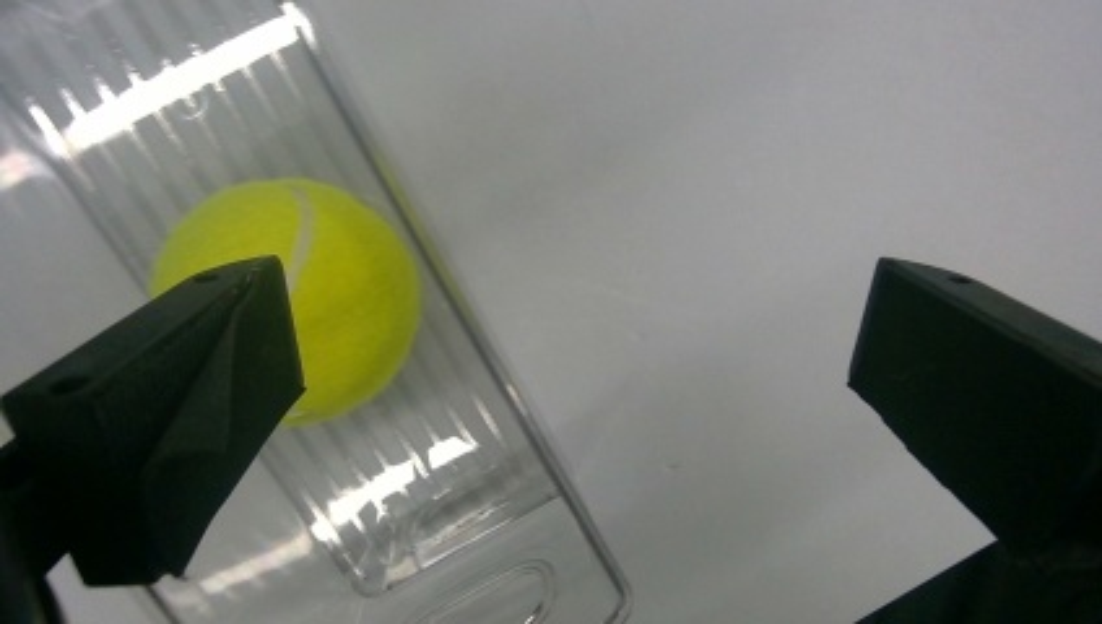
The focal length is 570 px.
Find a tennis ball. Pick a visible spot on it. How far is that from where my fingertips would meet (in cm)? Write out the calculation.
Where the fingertips would meet: pixel (576, 287), depth ≈ 10.8 cm
Tennis ball: pixel (292, 219), depth ≈ 13.0 cm
Ahead = object depth − fingertip depth = 13.0 − 10.8 = 2.2 cm
Right of the fingertips ≈ -6.4 cm
Down from the fingertips ≈ -1.7 cm
Straight-line distance = √(ahead² + right² + down²) = √(2.2² + (-6.4)² + (-1.7)²) = 7.0 cm
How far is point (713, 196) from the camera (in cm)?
20.8
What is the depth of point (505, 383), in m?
0.209
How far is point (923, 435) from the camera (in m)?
0.080
